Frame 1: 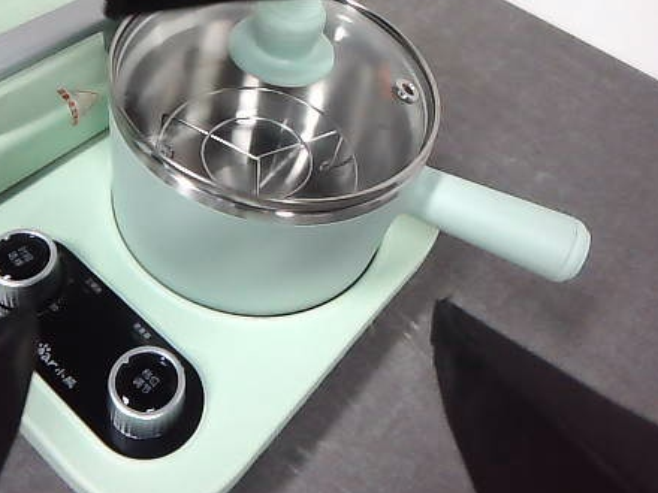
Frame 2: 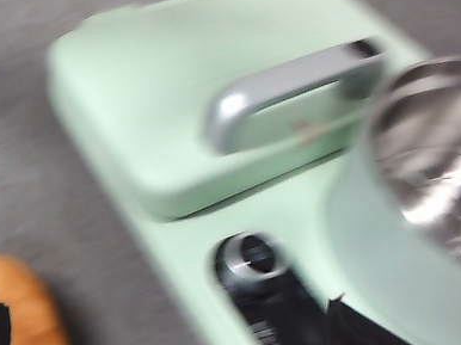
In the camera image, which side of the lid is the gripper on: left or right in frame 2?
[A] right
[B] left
A
